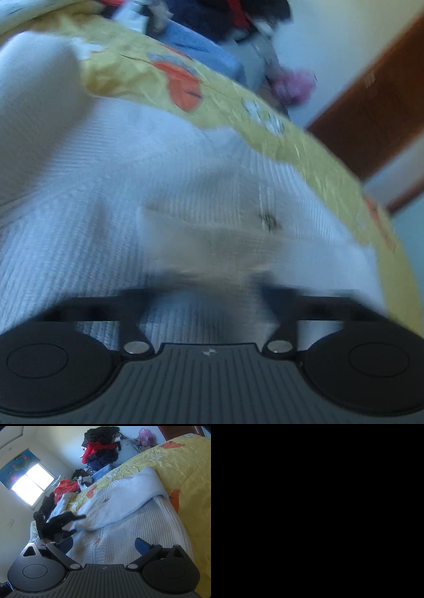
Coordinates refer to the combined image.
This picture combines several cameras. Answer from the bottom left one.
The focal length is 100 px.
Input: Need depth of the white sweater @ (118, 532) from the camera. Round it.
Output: 10 inches
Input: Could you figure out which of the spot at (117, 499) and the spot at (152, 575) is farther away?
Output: The spot at (117, 499)
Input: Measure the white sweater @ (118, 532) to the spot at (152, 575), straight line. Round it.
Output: 8 inches
